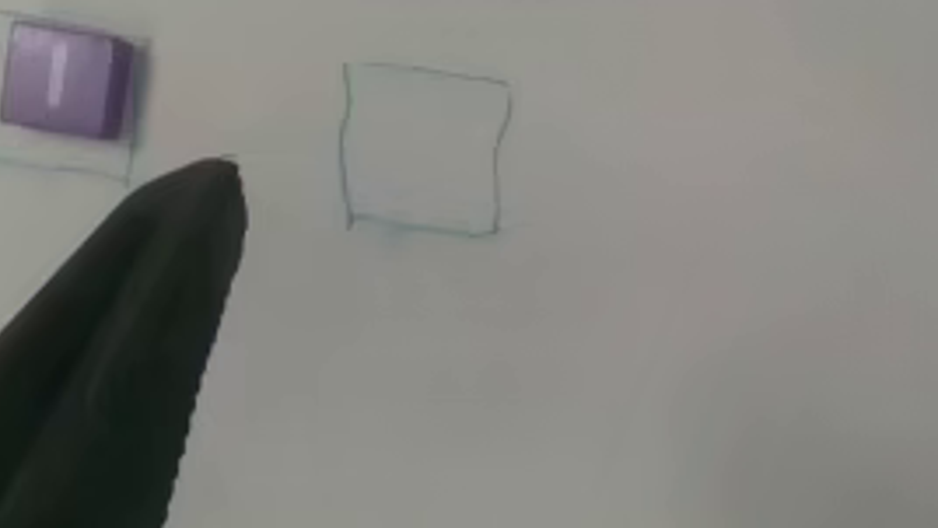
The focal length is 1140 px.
How far from the camera would you say the square at pixel (428, 117) is? I need it in inches.
13.5 inches

The square at pixel (428, 117) less wide than 1 inch?
nope

